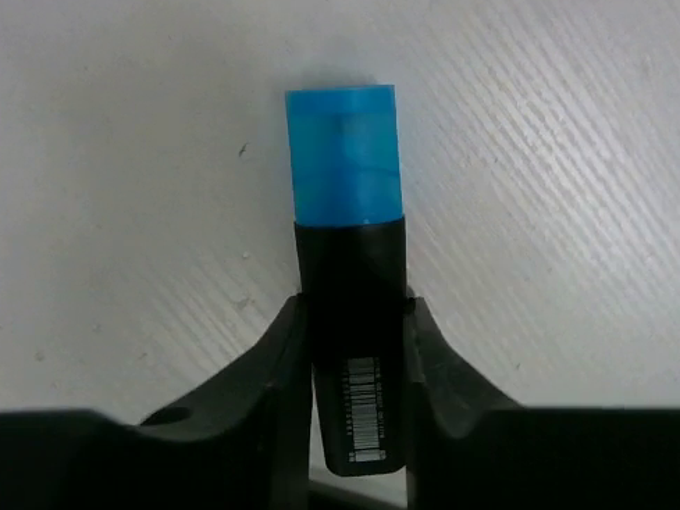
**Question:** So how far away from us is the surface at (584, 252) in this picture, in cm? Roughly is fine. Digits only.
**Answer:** 14

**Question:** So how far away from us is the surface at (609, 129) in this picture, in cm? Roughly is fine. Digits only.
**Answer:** 14

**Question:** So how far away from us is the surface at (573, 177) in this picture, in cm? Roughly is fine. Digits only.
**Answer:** 14

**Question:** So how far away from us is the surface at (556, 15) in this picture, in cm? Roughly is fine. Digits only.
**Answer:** 13

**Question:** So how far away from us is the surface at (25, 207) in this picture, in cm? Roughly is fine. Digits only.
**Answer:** 15

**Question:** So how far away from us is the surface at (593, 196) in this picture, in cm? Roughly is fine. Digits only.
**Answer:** 14

